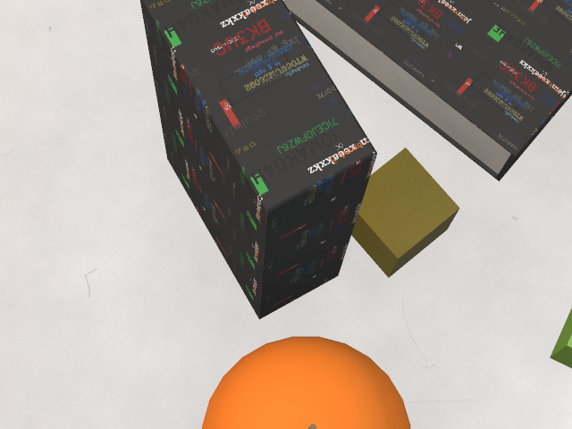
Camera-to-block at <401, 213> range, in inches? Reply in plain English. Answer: The block at <401, 213> has a depth from the camera of 21.0 inches.
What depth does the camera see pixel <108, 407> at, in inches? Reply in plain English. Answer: The scene depth at pixel <108, 407> is 21.3 inches.
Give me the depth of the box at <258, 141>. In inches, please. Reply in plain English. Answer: The distance from the camera to the box at <258, 141> comes out to 15.7 inches.
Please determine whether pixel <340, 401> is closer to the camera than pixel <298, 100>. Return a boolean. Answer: False
